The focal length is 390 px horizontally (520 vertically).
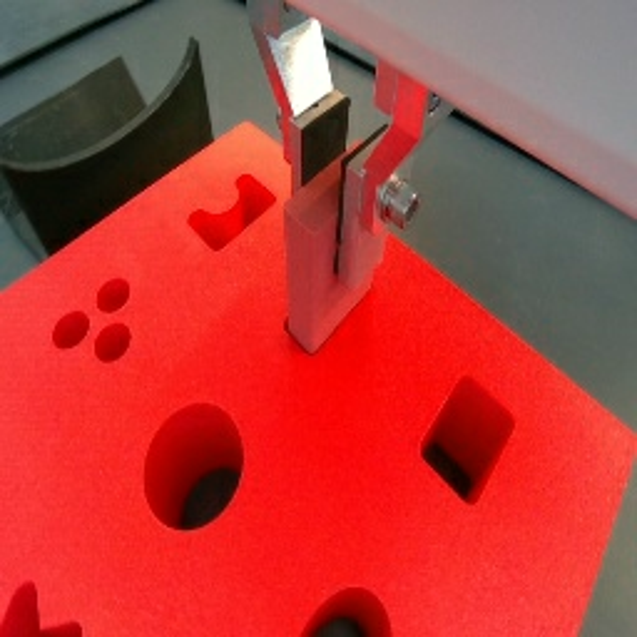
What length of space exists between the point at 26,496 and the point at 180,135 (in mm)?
179

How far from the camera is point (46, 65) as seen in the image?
0.360 metres

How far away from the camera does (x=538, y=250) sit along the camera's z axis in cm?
25.8

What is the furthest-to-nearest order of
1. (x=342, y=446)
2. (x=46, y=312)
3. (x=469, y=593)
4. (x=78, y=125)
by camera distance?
(x=78, y=125)
(x=46, y=312)
(x=342, y=446)
(x=469, y=593)

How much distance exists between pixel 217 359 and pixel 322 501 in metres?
0.060

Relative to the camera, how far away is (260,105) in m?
0.332

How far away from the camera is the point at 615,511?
0.132 meters

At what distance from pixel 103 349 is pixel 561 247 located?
27.8cm

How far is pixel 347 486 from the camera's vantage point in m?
0.134

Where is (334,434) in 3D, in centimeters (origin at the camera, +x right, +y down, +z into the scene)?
(0.9, 3.1, 14.3)

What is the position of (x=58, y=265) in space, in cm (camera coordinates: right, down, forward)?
(-11.8, -2.0, 18.0)

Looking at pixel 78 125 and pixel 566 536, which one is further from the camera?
pixel 78 125

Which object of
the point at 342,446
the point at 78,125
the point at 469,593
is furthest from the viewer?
the point at 78,125

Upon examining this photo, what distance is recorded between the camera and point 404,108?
97 mm

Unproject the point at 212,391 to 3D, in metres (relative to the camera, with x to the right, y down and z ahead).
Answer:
(-0.038, 0.021, 0.151)

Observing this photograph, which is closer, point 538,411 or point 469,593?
point 469,593

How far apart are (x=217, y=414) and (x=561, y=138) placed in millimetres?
127

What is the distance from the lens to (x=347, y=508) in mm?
131

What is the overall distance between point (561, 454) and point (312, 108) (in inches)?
5.04

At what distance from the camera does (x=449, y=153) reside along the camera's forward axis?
30.5 centimetres

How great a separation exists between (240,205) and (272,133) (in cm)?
12.2

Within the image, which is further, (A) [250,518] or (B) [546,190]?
(B) [546,190]

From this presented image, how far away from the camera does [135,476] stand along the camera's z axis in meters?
0.135
